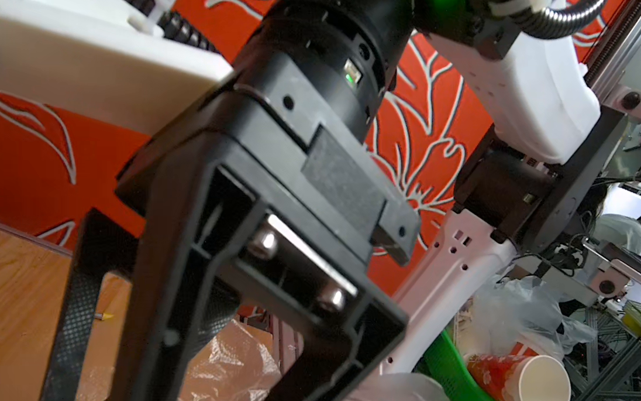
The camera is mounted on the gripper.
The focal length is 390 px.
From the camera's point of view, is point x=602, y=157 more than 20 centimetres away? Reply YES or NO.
YES.

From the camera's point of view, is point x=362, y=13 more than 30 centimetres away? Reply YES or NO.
NO.

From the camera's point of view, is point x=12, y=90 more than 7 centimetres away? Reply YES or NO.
YES.

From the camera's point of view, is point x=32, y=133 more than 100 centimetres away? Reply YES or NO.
NO.

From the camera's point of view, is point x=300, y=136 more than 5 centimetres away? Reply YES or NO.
YES.

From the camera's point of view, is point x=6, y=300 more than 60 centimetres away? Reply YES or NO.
NO.

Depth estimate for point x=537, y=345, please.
The depth is 64.4 centimetres.

